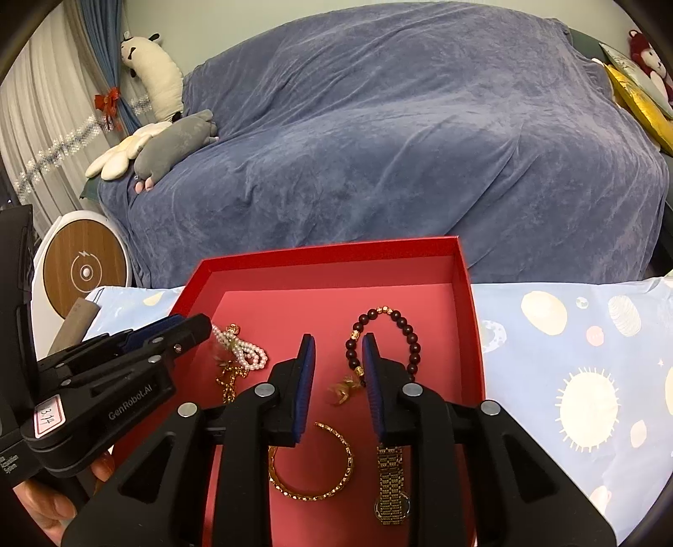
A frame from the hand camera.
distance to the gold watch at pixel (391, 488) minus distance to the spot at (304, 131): -55.2 cm
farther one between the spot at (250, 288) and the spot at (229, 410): the spot at (250, 288)
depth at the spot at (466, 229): 55.1 cm
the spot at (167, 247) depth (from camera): 85.3 cm
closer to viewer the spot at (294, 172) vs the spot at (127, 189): the spot at (294, 172)
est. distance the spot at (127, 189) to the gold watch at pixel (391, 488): 129.0 cm
